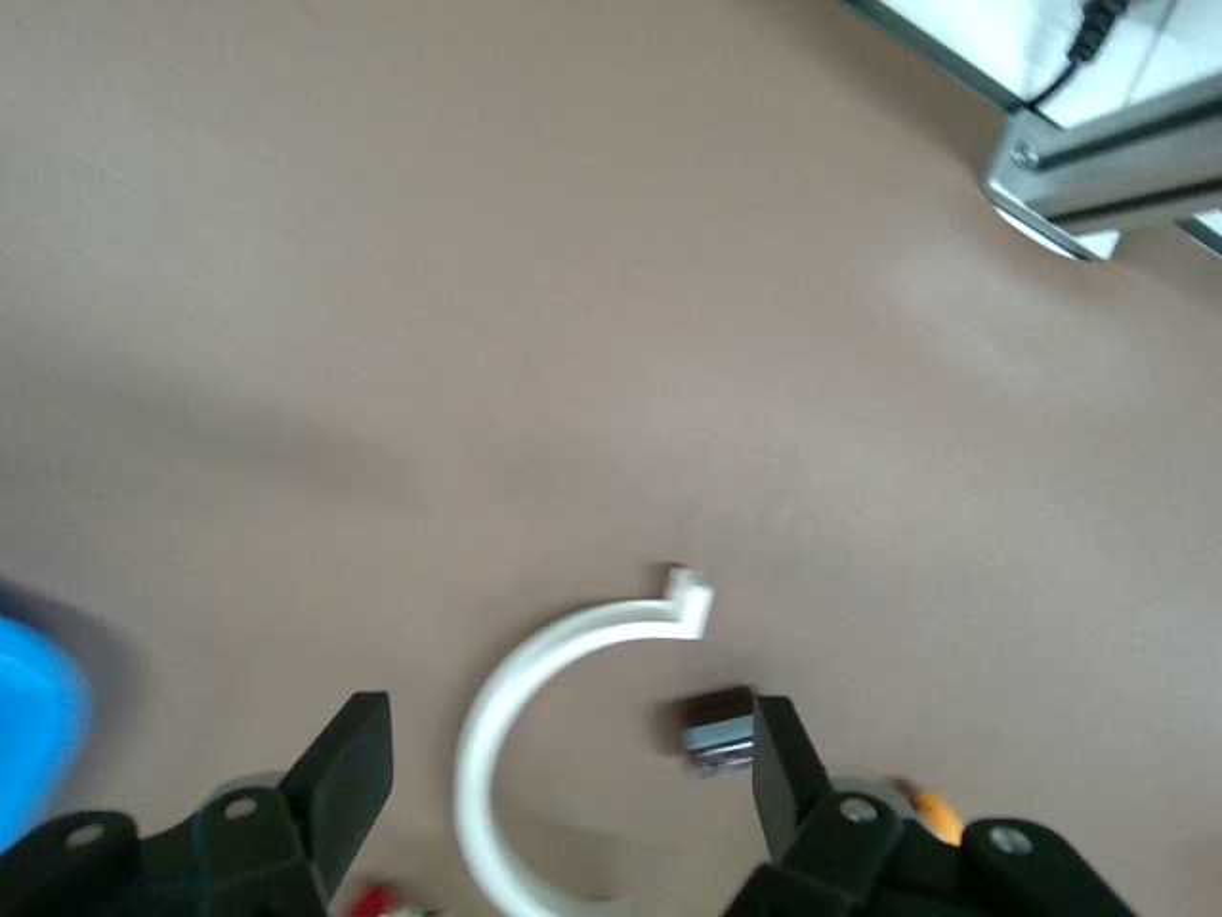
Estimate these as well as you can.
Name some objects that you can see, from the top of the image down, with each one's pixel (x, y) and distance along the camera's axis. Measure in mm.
1. white curved plastic hook: [682, 614], 332 mm
2. blue plastic object: [44, 703], 268 mm

